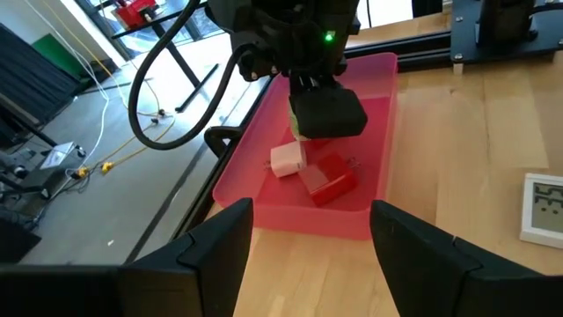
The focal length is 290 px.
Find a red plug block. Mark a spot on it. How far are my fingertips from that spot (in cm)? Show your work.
Where the fingertips would meet: pixel (310, 211), depth ≈ 11.0 cm
Red plug block: pixel (329, 179), depth ≈ 32.8 cm
Ahead = object depth - fingertip depth = 32.8 - 11.0 = 21.8 cm
Right of the fingertips ≈ 4.2 cm
Down from the fingertips ≈ 0.1 cm
Distance = √(ahead² + right² + down²) = √(21.8² + 4.2² + 0.1²) = 22.2 cm
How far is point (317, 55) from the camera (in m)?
0.262
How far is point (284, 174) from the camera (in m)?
0.388
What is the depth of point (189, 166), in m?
2.016
